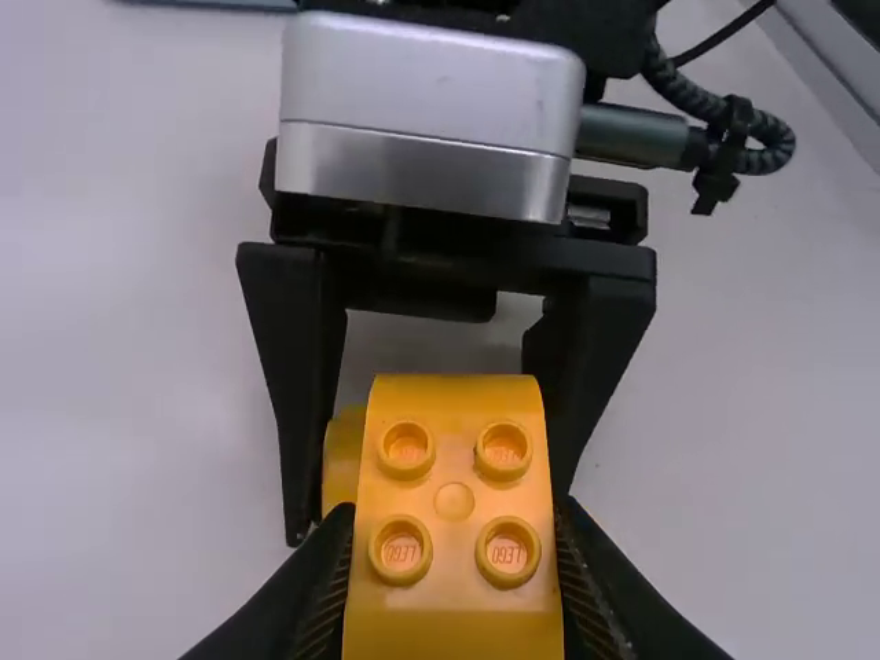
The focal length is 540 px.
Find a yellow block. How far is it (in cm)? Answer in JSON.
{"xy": [454, 605], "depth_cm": 7.8}
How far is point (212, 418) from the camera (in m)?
0.181
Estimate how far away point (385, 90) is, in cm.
7.3
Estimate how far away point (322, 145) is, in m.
0.077
